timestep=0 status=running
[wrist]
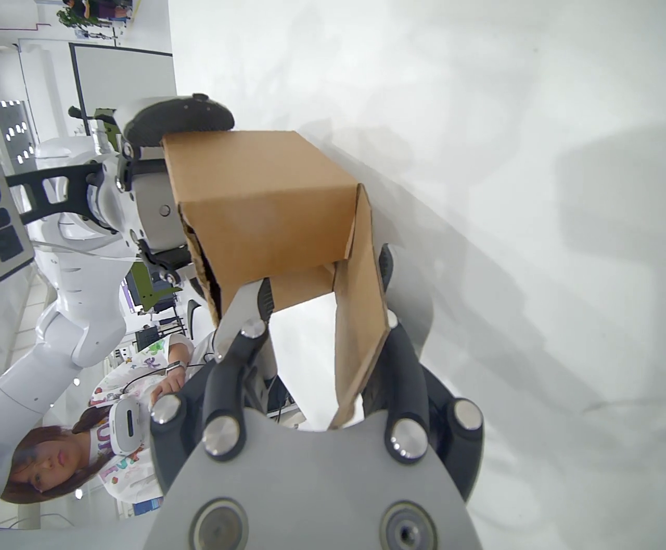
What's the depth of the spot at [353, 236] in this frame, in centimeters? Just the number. 13
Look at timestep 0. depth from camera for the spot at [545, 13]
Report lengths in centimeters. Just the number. 7
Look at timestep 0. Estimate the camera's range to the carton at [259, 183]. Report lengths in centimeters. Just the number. 11
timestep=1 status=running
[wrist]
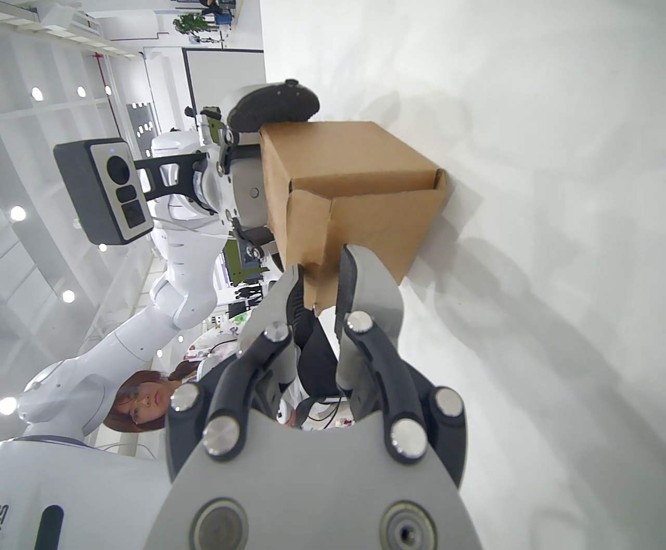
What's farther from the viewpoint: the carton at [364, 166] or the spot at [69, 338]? spot at [69, 338]
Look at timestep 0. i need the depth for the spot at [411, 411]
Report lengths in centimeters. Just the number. 6
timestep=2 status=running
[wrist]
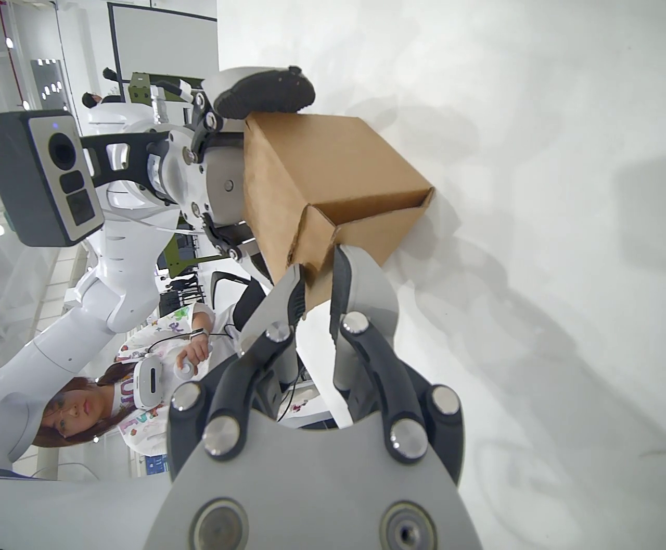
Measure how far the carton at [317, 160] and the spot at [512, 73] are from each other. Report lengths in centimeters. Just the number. 9
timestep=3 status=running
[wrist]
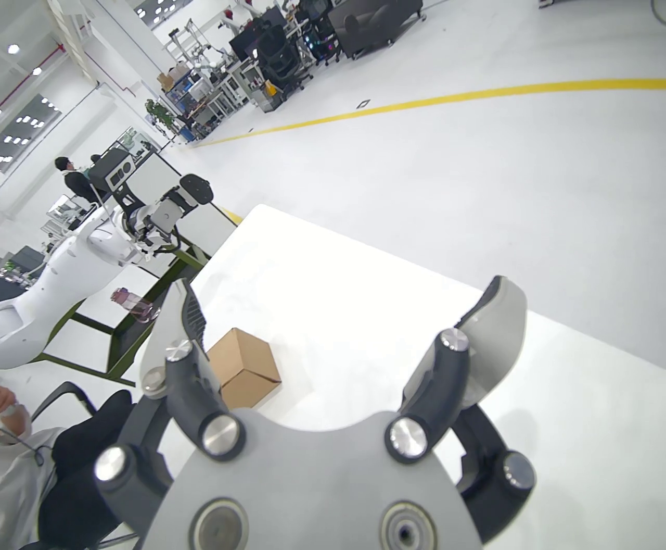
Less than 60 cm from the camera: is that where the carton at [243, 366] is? Yes
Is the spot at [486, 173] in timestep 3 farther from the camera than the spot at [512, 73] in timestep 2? Yes
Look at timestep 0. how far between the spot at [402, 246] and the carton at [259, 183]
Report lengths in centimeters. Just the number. 8
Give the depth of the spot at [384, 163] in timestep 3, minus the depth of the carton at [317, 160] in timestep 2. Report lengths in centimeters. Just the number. 147
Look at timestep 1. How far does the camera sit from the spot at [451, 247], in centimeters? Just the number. 13
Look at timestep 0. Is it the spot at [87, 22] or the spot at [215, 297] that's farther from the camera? spot at [87, 22]
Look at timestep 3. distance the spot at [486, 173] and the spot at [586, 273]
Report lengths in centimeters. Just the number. 63
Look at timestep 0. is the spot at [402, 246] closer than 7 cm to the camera No
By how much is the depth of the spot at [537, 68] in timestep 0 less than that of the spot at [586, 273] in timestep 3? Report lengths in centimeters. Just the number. 65
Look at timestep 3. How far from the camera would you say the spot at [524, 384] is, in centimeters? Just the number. 22
